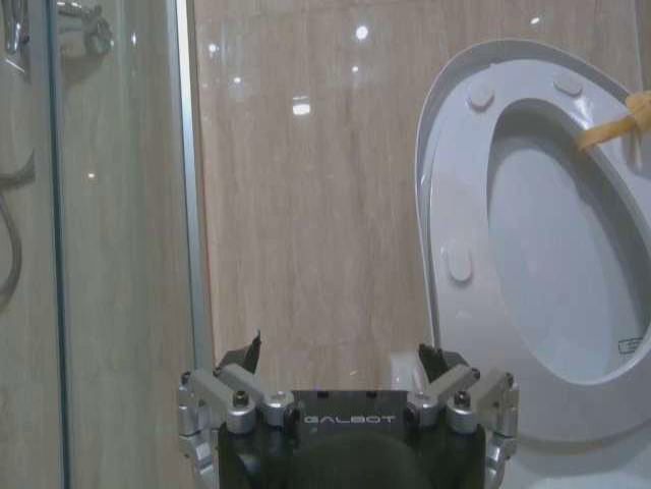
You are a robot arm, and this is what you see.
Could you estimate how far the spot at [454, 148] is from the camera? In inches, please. about 19.2 inches
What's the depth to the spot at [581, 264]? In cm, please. about 49.1 centimeters
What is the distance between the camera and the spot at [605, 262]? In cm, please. about 48.3 centimeters
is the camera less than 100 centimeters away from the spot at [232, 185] yes
